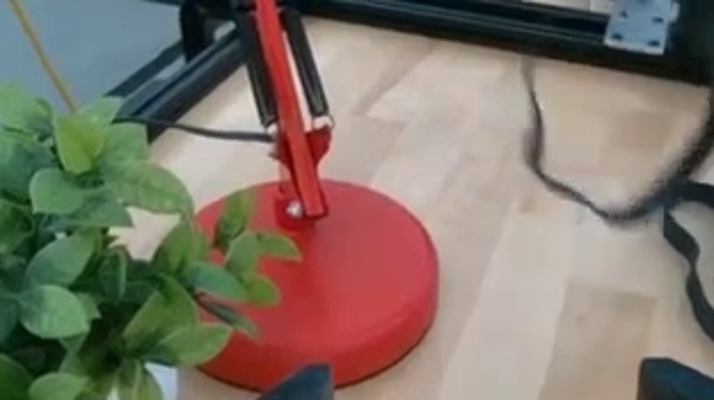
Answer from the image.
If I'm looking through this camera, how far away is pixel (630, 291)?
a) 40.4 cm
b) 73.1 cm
a
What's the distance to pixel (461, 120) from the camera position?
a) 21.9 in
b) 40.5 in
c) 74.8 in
a
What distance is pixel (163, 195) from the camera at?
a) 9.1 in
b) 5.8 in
a
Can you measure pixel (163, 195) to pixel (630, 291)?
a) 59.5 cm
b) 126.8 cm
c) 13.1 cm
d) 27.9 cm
d
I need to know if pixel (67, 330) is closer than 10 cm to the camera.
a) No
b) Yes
a
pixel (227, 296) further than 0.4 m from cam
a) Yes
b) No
b
